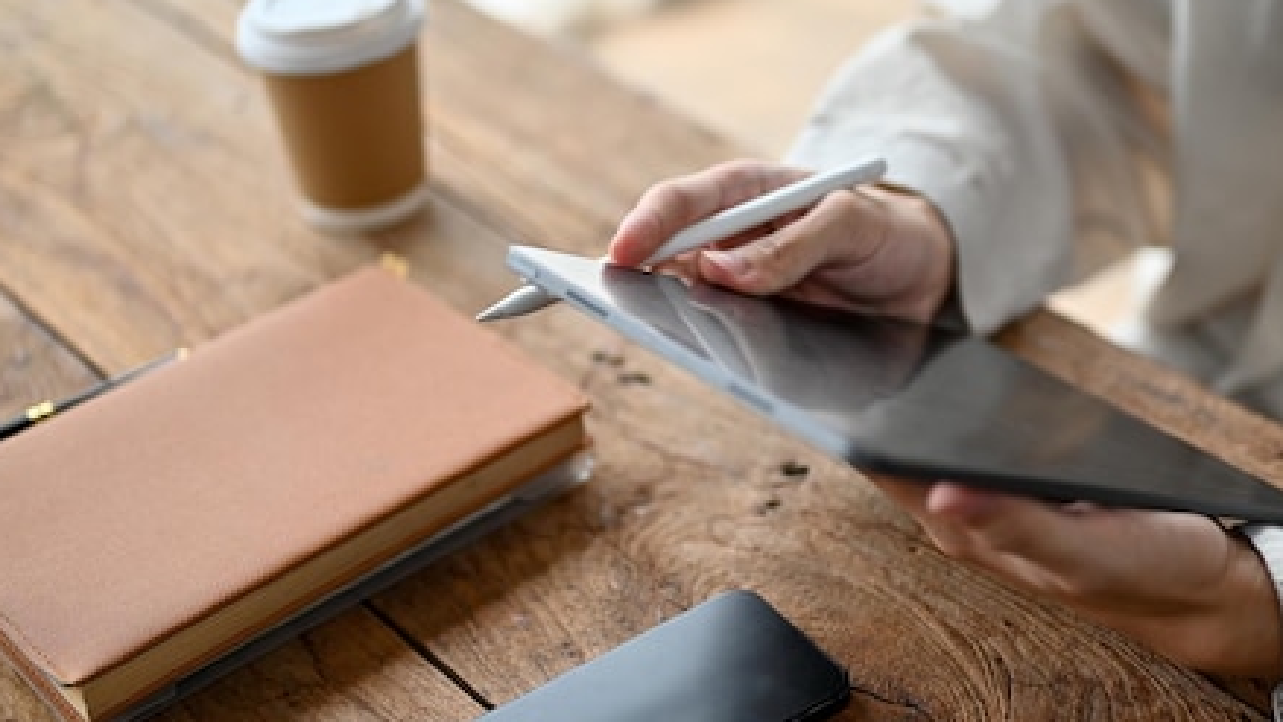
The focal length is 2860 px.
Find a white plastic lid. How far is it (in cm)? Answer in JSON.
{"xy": [328, 19], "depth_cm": 115.8}
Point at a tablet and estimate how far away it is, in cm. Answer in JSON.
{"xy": [910, 399], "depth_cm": 92.2}
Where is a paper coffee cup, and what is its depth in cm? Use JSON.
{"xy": [343, 89], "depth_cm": 116.7}
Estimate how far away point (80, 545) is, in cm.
96.9
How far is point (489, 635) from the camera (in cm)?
98.1
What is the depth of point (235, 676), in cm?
96.3
